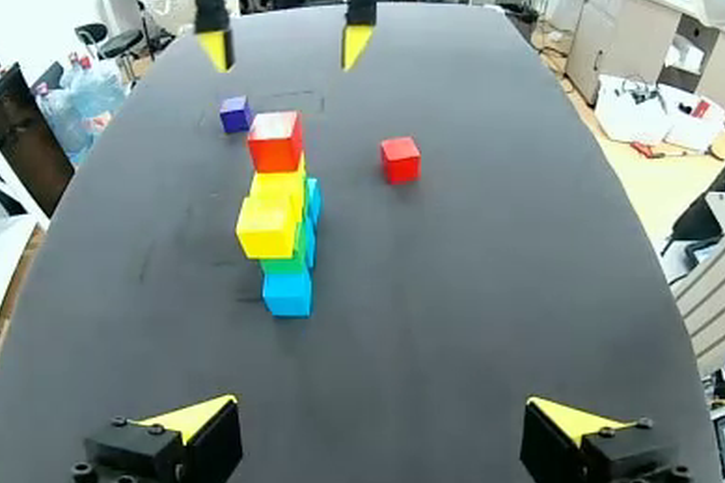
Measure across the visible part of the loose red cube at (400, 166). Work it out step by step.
Actual size ≈ 4.8 cm
Edge pixels: (400, 137), (400, 185)
Size in the image = 185 − 137 = 48 px
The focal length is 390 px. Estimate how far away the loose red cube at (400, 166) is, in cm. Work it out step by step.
Depth = focal length × actual size / size in the image = 390 × 4.8 / 48 = 39.0 cm
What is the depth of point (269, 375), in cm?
26.9
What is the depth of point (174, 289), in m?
0.311
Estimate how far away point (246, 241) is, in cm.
24.0
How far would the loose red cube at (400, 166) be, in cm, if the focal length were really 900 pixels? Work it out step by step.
Depth = focal length × actual size / size in the image = 900 × 4.8 / 48 = 90.0 cm
